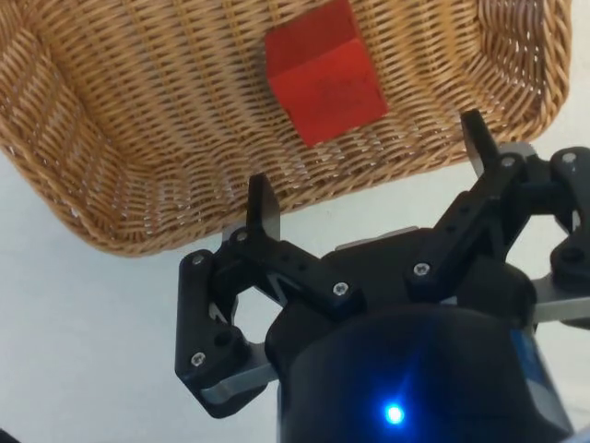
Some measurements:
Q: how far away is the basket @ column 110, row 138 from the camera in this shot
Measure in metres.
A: 0.357 m.
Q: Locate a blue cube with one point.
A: Blue cube not visible.
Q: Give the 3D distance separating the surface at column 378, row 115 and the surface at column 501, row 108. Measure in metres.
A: 0.082 m.
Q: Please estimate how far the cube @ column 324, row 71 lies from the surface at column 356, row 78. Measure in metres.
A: 0.017 m.
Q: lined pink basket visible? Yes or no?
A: No.
